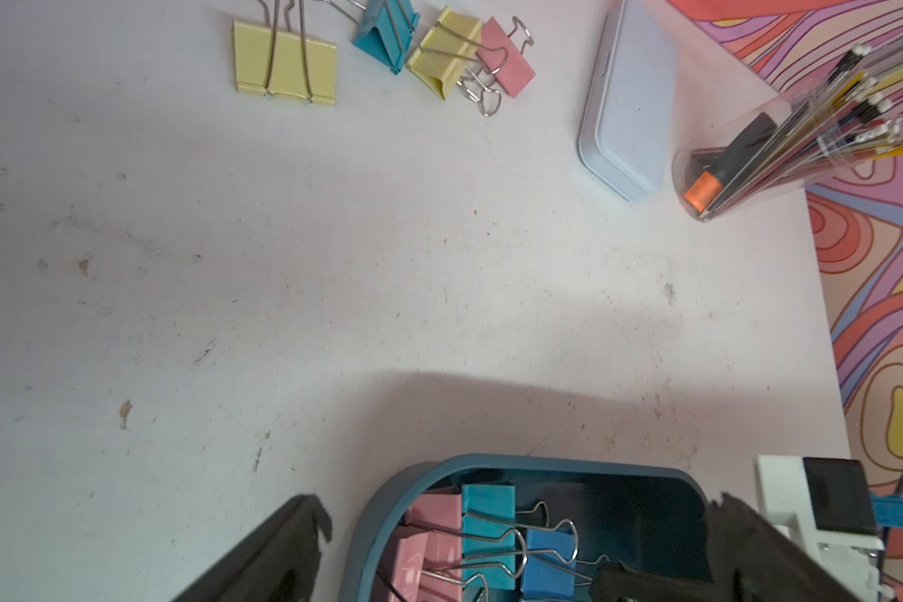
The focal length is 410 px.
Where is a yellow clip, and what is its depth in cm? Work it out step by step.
Position in the image: (437, 62)
Edge pixels: (424, 82), (471, 16)
Span in pixels = √((471 - 424)² + (82 - 16)²) = 81 px
True span ≈ 5.5 cm
Distance = focal length × true span / span in pixels = 410 × 5.5 / 81 = 27.8 cm
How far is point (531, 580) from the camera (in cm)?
24.7
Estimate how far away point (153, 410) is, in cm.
18.3
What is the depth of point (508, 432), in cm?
28.1
